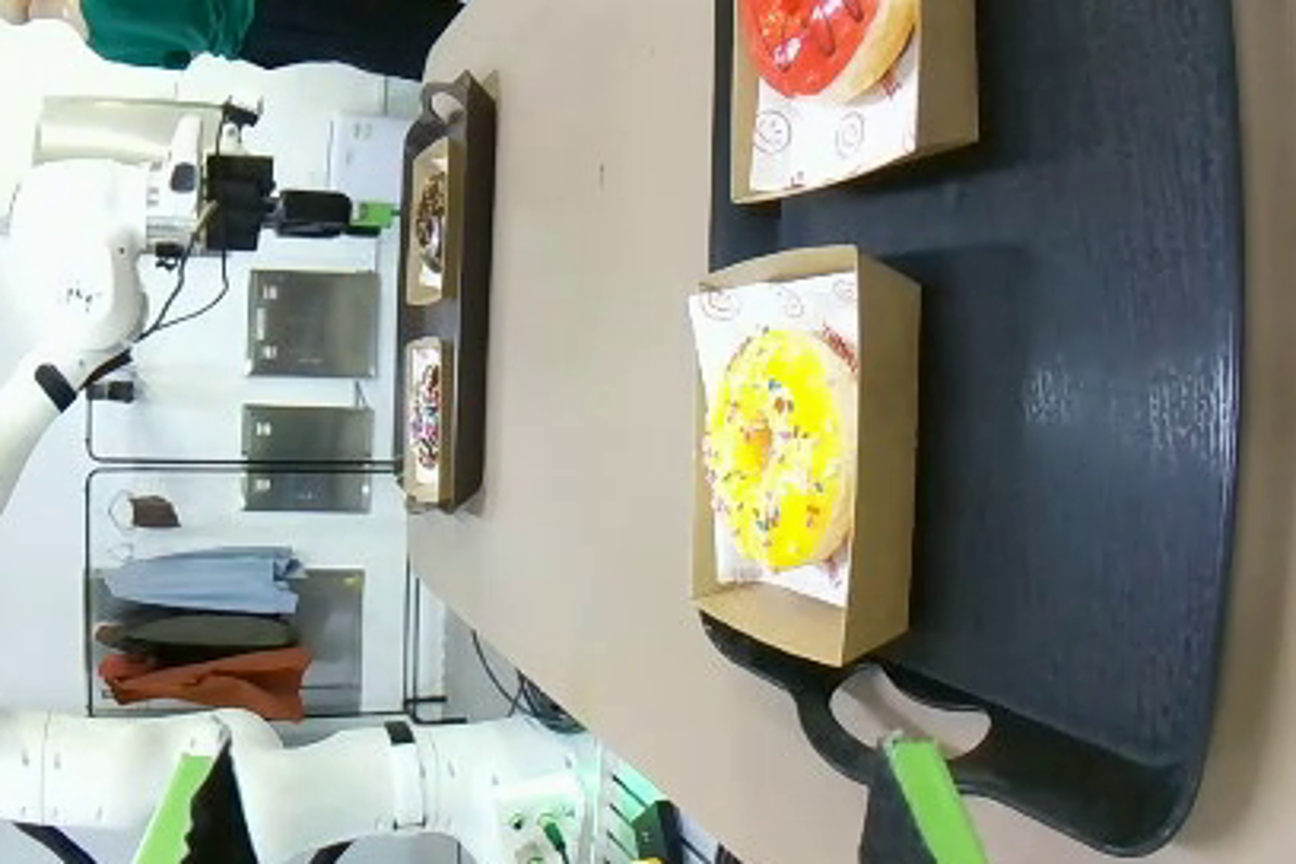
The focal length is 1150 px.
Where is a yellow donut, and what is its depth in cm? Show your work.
Location: (786, 408)
Endpoints: (781, 331), (781, 567)
Size in the image = 567 - 331 = 236 px
Physical size ≈ 8.7 cm
Distance from the camera = focal length · physical size / size in the image = 1150 · 8.7 / 236 = 42.4 cm
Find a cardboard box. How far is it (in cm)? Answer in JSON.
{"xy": [814, 630], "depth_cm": 39.9}
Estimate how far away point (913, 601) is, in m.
0.390
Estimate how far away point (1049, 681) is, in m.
0.321
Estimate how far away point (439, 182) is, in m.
0.995
